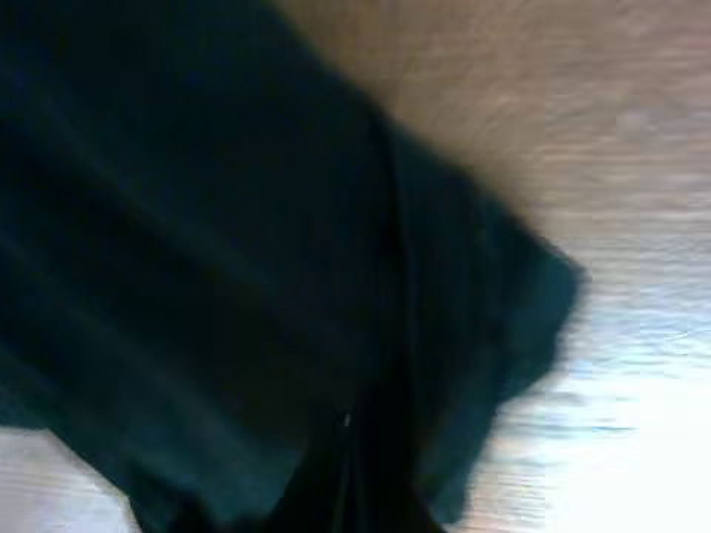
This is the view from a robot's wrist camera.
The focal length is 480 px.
- Checking: how far is pixel (535,387) from my camera right now (m)? Round it.
- 0.12 m
- Nearer to camera: pixel (532,122), or pixel (48,333)?
- pixel (532,122)
- Please tell me the depth of the black garment @ (178,222) as seen from the camera. Give it in m. Round it.
- 0.13 m
